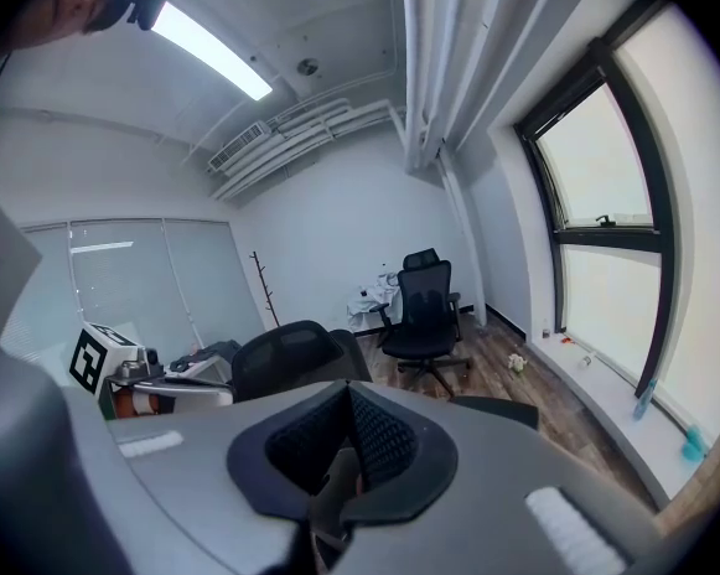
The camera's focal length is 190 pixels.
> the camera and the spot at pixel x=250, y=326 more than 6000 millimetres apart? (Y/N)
N
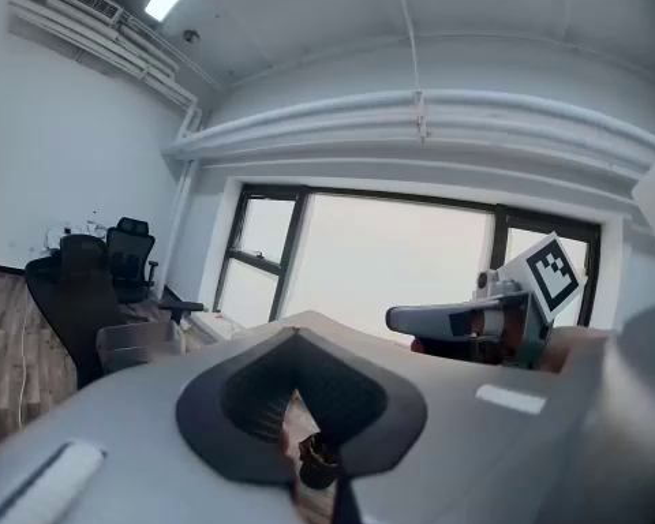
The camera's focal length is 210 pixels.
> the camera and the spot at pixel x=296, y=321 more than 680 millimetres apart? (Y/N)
Y
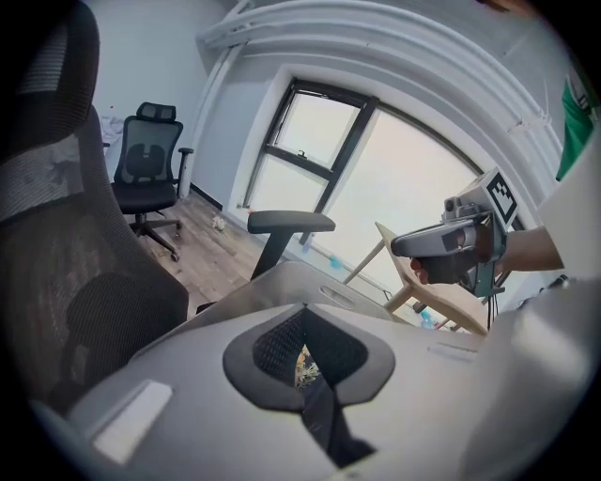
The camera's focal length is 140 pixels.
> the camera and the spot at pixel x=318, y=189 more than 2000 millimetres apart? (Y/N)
N
